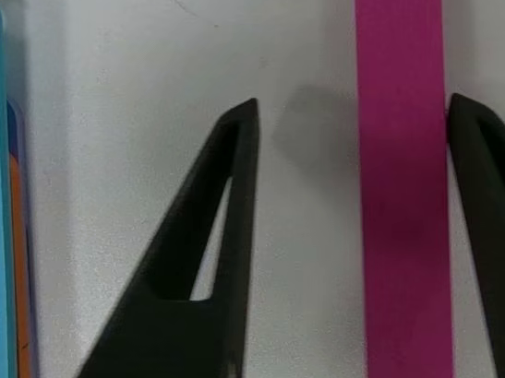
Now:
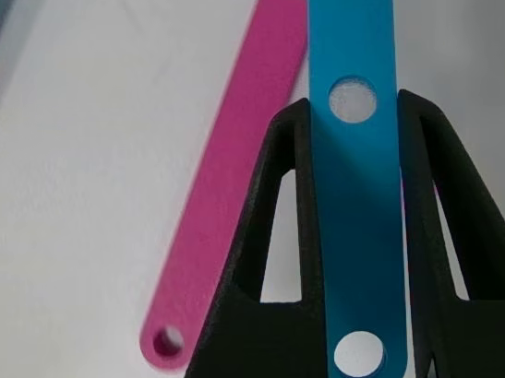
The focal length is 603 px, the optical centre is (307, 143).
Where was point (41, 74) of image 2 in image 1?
[106, 136]
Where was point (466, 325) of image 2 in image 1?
on the gripper
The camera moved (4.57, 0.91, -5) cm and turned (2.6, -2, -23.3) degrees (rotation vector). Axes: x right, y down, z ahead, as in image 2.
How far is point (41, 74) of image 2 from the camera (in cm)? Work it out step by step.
Same point in image 1: (106, 136)
Lens distortion: small
Without the rotation = (106, 136) rotated by (-2.6, 2, 23.3) degrees = (142, 89)
Disparity in x = 142 - 41 = 101 px
Pixels from centre = 142 - 307 = -165 px
Depth = (focal length * move right - pixels from centre * move ahead) / disparity = (603 * 4.57 - (-165) * (-5)) / 101 = (2755.71 - 825) / 101 = 1930.71 / 101 = 19.1 cm
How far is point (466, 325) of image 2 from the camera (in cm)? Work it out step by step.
Same point in image 1: it moves with the camera, so can't triangulate
Estimated depth: about 8.0 cm
